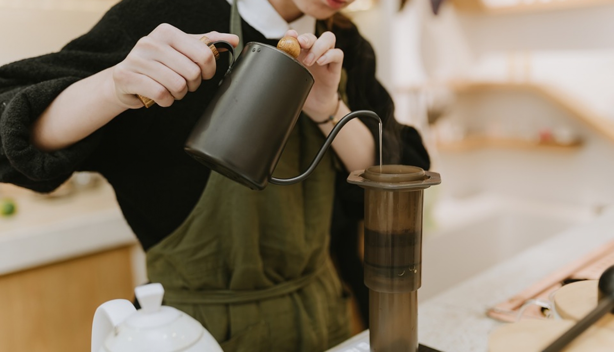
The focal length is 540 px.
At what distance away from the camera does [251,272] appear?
3.09 feet

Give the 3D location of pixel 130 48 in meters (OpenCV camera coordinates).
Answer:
(-0.28, -0.20, 0.86)

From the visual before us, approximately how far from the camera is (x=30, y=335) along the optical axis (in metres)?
1.42

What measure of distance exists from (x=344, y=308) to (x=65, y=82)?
2.34 feet

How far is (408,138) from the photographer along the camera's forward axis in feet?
3.30

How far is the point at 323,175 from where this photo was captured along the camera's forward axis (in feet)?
3.35

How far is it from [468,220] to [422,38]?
928mm

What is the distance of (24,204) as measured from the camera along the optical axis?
1.62 m

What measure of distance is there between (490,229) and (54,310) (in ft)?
6.95

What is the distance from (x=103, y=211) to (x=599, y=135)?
89.4 inches

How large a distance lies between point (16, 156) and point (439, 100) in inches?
90.1

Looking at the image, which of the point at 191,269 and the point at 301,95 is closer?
the point at 301,95

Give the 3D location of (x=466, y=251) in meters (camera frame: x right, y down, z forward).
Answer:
(0.79, 0.37, 2.67)

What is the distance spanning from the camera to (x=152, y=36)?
0.65m

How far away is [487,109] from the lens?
301cm

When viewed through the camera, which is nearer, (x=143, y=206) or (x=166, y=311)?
(x=166, y=311)

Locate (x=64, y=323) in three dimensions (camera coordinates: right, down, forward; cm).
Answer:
(-67, 41, 149)

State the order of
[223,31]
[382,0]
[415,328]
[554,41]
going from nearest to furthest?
1. [415,328]
2. [223,31]
3. [382,0]
4. [554,41]

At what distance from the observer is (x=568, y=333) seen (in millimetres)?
609

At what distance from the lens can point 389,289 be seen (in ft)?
2.26

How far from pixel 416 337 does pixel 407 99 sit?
7.14ft

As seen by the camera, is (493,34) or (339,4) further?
(493,34)

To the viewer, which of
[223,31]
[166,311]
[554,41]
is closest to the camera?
[166,311]
